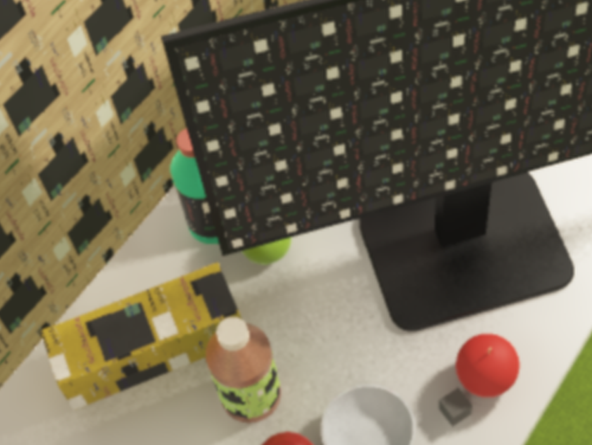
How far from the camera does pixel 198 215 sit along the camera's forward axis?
1.300 meters

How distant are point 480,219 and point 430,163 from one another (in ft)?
0.554

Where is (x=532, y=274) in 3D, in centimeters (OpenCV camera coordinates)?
(26.9, 5.9, 128.5)

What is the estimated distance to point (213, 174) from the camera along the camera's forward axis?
1.060 meters

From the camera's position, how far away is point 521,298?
127.2cm

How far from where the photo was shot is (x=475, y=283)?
4.218 feet

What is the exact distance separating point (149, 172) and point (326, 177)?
2.759 feet

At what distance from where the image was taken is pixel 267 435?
4.011 feet

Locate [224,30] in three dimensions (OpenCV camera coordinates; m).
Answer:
(-0.056, -0.151, 0.905)

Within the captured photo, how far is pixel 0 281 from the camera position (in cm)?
168.9

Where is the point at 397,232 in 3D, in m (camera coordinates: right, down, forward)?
(0.118, 0.012, 1.329)

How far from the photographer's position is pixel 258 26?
912mm

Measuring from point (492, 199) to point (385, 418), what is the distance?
0.300 metres

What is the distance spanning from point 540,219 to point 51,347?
0.571 m

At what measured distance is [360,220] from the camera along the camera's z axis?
1.341 meters

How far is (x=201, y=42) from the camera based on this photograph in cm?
91.0
